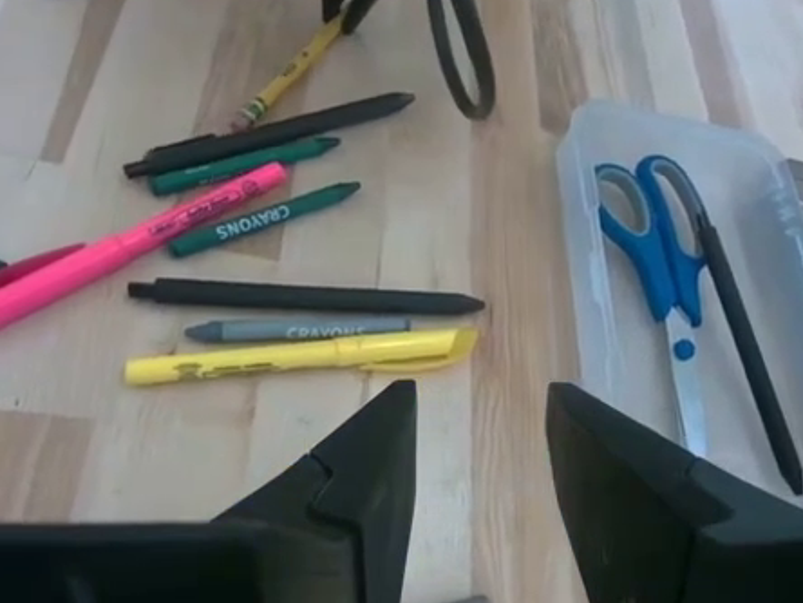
### Seen from the camera, in which direction would pushing the yellow highlighter near column 413, row 352 sideways first bring it nearer to the pink highlighter near column 6, row 296: right or left?
A. right
B. left
B. left

### Suppose the yellow highlighter near column 413, row 352 leans over sideways onto the pink highlighter near column 6, row 296. Which side of the yellow highlighter near column 413, row 352 should be propped, left or right, camera's view?
A. left
B. right
A. left

